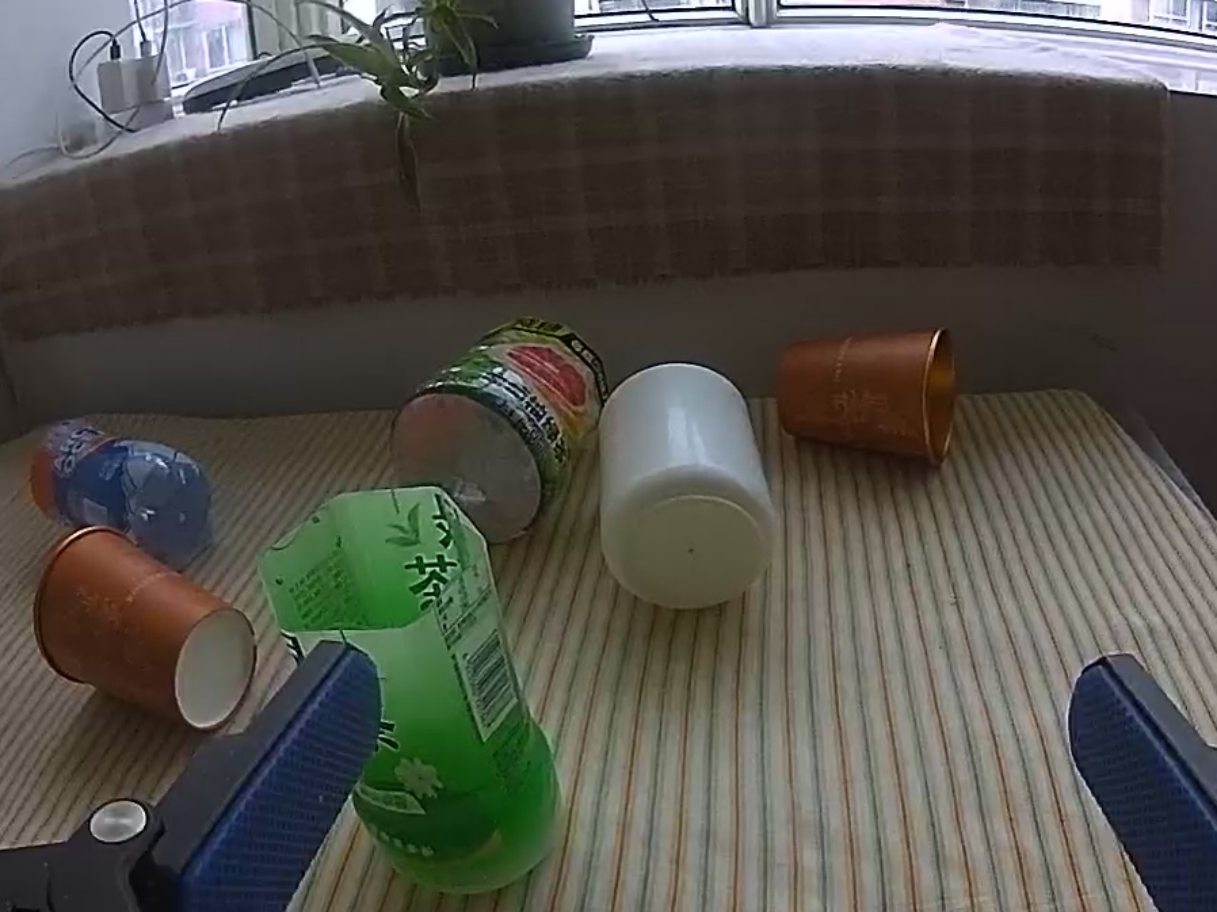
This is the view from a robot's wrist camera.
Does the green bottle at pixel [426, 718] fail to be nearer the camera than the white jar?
No

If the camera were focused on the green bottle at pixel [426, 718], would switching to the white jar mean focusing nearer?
No

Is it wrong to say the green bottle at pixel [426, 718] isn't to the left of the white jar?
Yes

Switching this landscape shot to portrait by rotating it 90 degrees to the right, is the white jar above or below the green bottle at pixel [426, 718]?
Below

